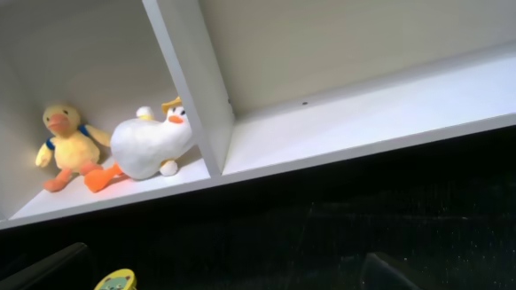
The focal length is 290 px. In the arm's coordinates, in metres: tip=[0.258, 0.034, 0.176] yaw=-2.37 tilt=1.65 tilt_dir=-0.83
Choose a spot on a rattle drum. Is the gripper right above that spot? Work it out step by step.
Rattle drum: at (113, 288)
Spot straight below the gripper: below the picture
Error right in the picture ≈ -0.204 m
Error up in the picture ≈ 0.133 m
Picture right, in the arm's axes = (cos(yaw), sin(yaw)) = (cos(-2.37), sin(-2.37)) = (-0.717, -0.697)
Picture up, in the arm's axes = (-sin(yaw), cos(yaw)) = (0.697, -0.717)
Move = error right × picture right + error up × picture up = -0.204 × (-0.717, -0.697) + 0.133 × (0.697, -0.717) = (0.239, 0.047) m
Target = tip + move = (0.258, 0.034) + (0.239, 0.047) = (0.497, 0.081) m
Distance to move = √(0.239² + 0.047²) = 0.244 m
Lined up (within 0.02 m)? 0.244 ≥ 0.02, so no
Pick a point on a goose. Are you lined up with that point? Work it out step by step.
Goose: at (148, 141)
Spot straight below the gripper: below the picture
Error right in the picture ≈ -0.147 m
Error up in the picture ≈ 0.260 m
Picture right, in the arm's axes = (cos(yaw), sin(yaw)) = (cos(-2.37), sin(-2.37)) = (-0.717, -0.697)
Picture up, in the arm's axes = (-sin(yaw), cos(yaw)) = (0.697, -0.717)
Move = error right × picture right + error up × picture up = -0.147 × (-0.717, -0.697) + 0.260 × (0.697, -0.717) = (0.287, -0.084) m
Target = tip + move = (0.258, 0.034) + (0.287, -0.084) = (0.545, -0.050) m
Distance to move = √(0.287² + (-0.084)²) = 0.299 m
Lined up (within 0.02 m)? 0.299 ≥ 0.02, so no
